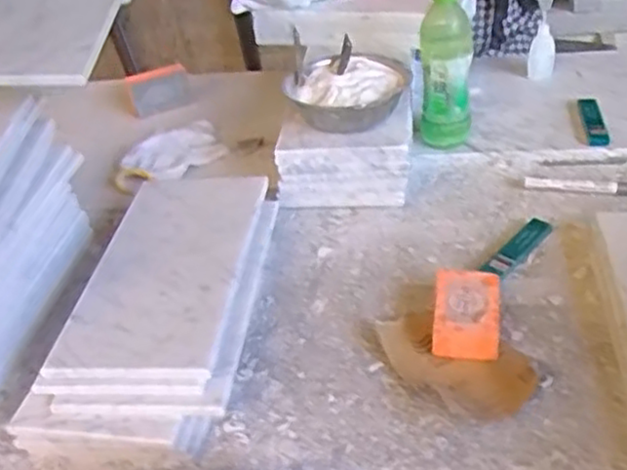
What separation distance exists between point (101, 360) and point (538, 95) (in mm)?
710

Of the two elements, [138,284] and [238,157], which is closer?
[138,284]

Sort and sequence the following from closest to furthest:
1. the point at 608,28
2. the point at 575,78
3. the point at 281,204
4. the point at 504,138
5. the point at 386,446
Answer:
the point at 386,446, the point at 281,204, the point at 504,138, the point at 575,78, the point at 608,28

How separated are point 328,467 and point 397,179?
36.3 centimetres

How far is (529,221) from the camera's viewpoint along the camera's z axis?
81.1 cm

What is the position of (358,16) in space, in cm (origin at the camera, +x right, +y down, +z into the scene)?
(6.5, -31.6, 104.5)

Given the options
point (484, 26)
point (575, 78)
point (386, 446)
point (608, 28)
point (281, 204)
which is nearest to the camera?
point (386, 446)

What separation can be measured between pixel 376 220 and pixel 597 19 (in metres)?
1.462

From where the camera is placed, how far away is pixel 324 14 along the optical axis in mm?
1055

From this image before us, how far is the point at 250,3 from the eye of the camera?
43.16 inches

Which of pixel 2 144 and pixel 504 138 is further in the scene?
pixel 504 138

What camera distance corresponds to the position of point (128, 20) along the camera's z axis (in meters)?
2.082

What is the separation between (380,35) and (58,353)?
65.5cm

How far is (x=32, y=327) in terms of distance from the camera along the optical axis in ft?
2.478

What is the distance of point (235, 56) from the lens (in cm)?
213.5

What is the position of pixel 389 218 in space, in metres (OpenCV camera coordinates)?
(0.089, -0.019, 0.847)

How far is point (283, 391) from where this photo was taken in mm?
646

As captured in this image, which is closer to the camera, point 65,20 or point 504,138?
point 65,20

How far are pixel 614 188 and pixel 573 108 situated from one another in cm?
19.3

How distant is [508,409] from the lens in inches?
23.72

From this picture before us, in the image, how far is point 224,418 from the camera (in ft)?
2.061

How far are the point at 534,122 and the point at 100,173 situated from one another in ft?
2.078

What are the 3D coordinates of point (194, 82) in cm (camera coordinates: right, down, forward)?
(-19.2, -24.6, 116.4)
